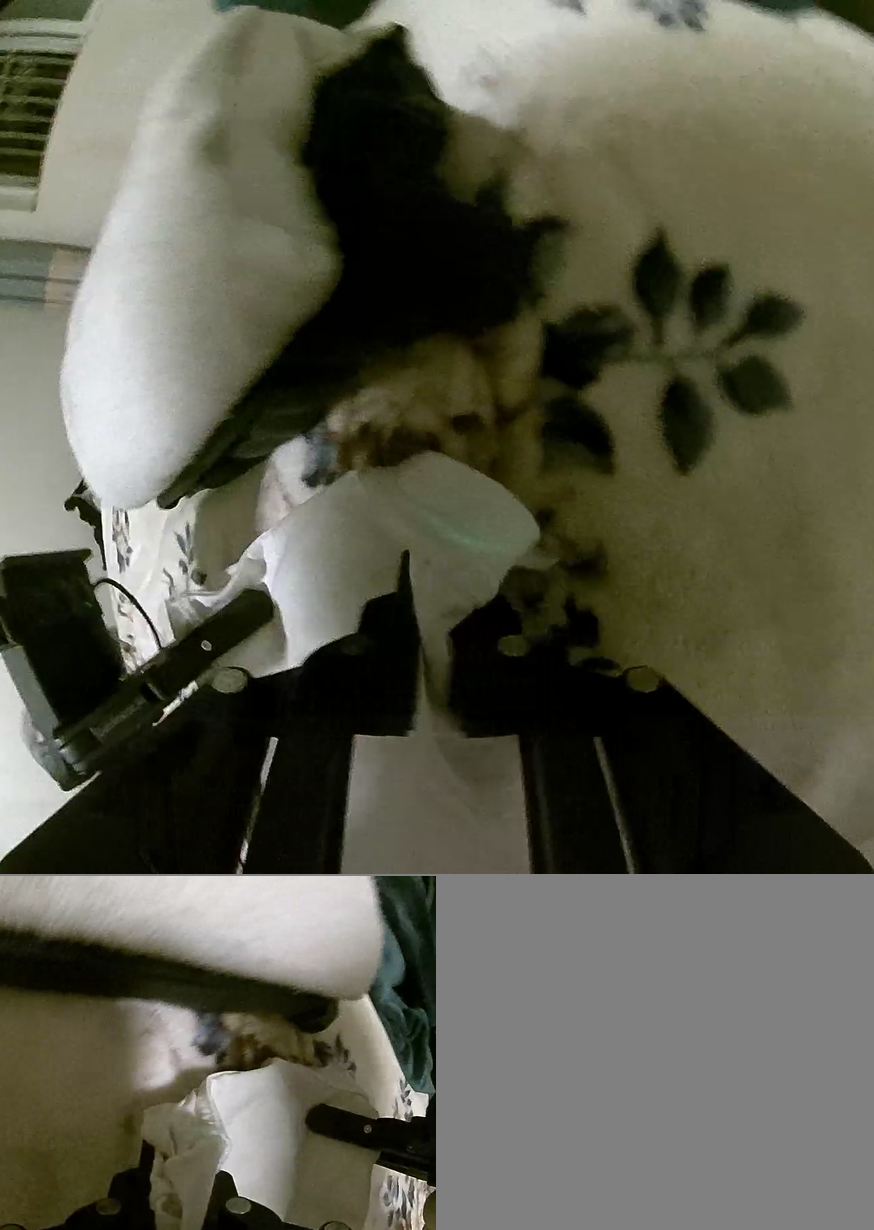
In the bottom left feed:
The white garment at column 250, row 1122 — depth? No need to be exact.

16 centimetres

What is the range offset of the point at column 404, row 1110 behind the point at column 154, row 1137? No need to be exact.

28 centimetres

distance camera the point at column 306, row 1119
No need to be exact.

20 centimetres

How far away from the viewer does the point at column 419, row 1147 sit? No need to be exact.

17 centimetres

